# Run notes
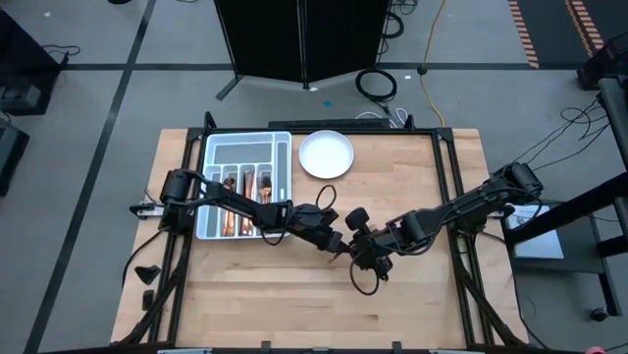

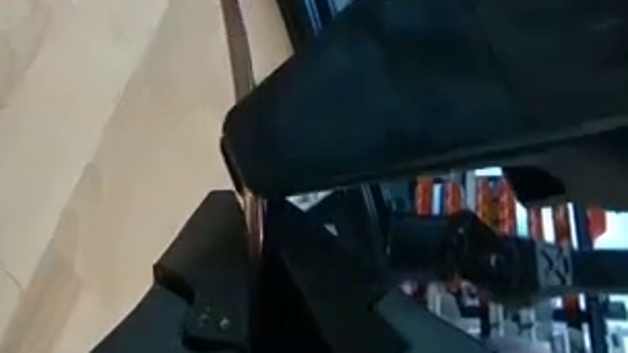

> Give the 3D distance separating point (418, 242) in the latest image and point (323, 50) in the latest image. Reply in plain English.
Going straight from point (418, 242) in the latest image to point (323, 50) in the latest image covers 61.7 centimetres.
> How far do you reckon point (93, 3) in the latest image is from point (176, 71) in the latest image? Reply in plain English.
The segment joining point (93, 3) in the latest image and point (176, 71) in the latest image has a length of 7.3 centimetres.
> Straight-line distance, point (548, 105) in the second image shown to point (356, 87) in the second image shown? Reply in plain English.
The distance separating point (548, 105) in the second image shown and point (356, 87) in the second image shown is roughly 2.3 centimetres.
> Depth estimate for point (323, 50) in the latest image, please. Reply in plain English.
From the lens, point (323, 50) in the latest image is about 9.2 centimetres away.
